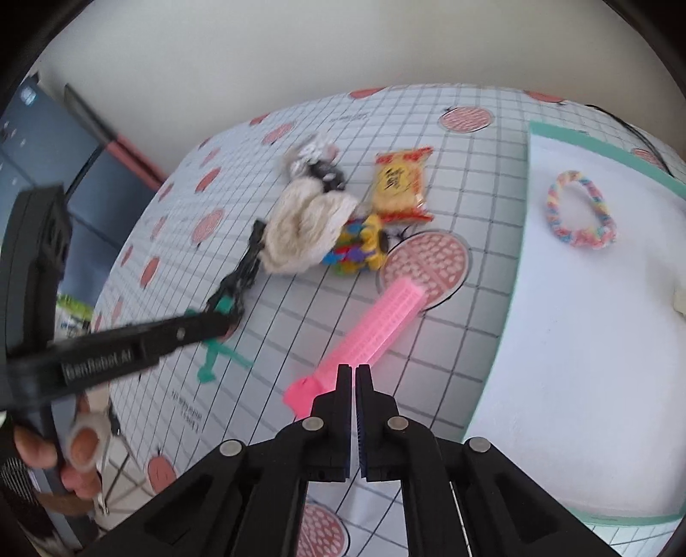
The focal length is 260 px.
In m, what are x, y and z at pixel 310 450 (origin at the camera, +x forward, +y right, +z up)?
(0.074, -0.012, -0.047)

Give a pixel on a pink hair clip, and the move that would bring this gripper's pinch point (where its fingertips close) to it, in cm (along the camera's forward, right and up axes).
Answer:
(377,325), offset (2.3, 1.6, 2.3)

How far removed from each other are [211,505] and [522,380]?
0.157 meters

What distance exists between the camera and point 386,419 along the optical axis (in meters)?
0.084

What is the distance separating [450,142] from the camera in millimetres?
223

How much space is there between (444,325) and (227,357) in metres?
0.186

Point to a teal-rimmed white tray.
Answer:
(521, 240)

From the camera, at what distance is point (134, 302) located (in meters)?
0.377

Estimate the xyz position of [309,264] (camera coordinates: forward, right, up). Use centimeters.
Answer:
(17.9, -2.6, 2.6)

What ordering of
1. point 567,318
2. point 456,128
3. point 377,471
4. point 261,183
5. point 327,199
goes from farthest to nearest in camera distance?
point 261,183 → point 456,128 → point 327,199 → point 567,318 → point 377,471

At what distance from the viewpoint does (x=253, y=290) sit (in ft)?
0.790

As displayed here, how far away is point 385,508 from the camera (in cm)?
12.5

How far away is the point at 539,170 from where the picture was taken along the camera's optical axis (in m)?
0.165

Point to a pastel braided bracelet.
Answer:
(581,214)

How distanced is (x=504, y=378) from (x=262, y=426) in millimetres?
173

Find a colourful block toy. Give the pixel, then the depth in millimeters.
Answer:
(360,249), 170 millimeters

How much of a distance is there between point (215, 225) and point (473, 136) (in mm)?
350

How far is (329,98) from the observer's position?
386 millimetres

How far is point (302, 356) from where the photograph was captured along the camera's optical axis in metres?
0.191

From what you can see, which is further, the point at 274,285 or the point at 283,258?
the point at 274,285

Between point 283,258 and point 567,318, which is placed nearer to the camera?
point 567,318
